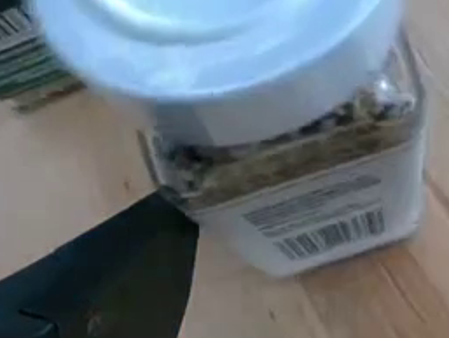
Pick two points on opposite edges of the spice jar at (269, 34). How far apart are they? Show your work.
Physical size ~ 3.8 cm
Edge pixels: (60, 57), (399, 21)
Size in the image = sqrt((399 - 60)**2 + (57 - 21)**2) = 341 px
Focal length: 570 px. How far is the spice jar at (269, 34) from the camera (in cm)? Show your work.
Distance = focal length * physical size / size in the image = 570 * 3.8 / 341 = 6.4 cm
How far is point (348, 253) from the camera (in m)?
0.142
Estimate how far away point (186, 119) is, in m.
0.062
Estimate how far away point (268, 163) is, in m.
0.084
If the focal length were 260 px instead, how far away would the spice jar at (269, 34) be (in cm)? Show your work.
Distance = focal length * physical size / size in the image = 260 * 3.8 / 341 = 2.9 cm
